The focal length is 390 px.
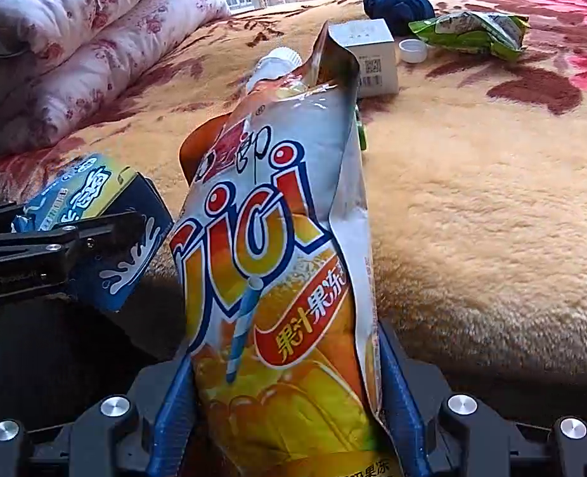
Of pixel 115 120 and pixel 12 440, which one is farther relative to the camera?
pixel 115 120

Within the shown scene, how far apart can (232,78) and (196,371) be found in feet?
1.466

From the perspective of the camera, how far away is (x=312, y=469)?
0.083m

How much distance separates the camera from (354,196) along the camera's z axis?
0.105 metres

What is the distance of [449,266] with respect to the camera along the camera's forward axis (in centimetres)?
18.2

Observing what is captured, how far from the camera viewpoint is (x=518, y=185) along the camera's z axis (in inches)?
8.00

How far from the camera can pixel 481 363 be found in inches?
6.59

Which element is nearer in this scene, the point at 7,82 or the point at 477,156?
the point at 477,156

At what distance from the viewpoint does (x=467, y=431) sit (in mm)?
68

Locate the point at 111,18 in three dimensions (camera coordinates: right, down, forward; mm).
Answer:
(-295, -359, 512)

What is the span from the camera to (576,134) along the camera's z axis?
25.1 cm

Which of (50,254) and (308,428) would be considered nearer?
(308,428)

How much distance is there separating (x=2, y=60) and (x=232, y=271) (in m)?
0.632

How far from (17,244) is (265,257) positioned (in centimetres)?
12.5

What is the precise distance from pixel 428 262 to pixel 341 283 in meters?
0.106

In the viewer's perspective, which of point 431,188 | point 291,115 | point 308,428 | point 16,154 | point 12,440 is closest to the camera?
point 12,440

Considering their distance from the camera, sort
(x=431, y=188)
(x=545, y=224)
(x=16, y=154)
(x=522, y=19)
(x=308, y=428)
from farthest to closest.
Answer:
(x=16, y=154) → (x=522, y=19) → (x=431, y=188) → (x=545, y=224) → (x=308, y=428)

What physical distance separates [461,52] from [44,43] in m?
0.538

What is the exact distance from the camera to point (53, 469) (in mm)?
61

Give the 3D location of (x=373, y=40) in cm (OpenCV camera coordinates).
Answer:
(7.4, -18.2, 32.2)

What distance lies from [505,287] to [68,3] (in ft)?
2.017

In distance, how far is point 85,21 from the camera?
1.502 feet

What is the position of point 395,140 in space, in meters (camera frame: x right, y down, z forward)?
(0.072, -0.069, 0.265)
